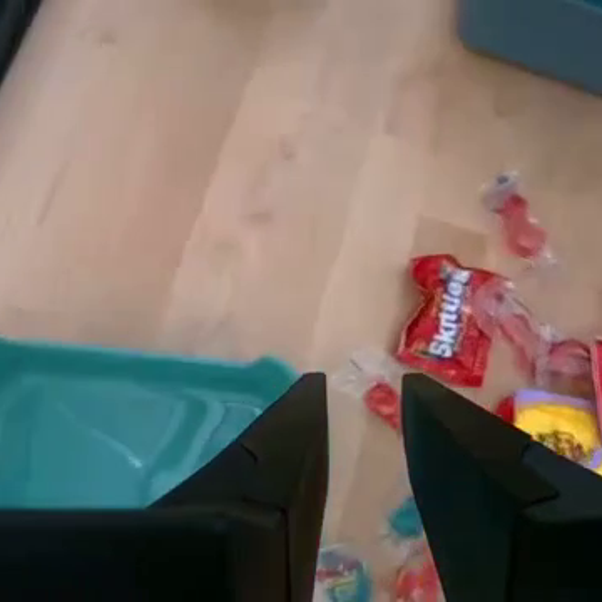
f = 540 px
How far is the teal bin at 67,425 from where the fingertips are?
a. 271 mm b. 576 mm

a

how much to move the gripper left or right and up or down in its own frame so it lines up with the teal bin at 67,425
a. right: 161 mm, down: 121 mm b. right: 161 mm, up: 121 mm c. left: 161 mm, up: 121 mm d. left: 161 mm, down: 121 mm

d

